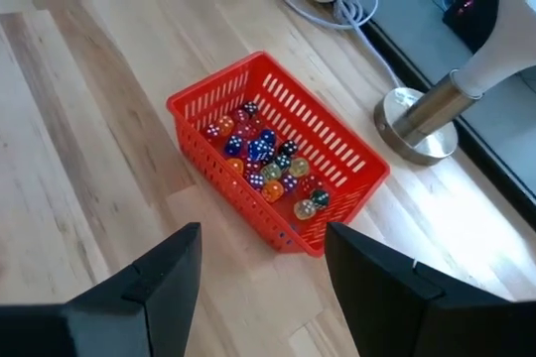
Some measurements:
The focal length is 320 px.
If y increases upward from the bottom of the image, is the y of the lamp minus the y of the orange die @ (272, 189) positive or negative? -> positive
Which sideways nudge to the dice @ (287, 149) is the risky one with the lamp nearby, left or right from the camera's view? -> right
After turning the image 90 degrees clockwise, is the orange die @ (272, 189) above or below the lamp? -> above
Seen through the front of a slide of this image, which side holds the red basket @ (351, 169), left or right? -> right
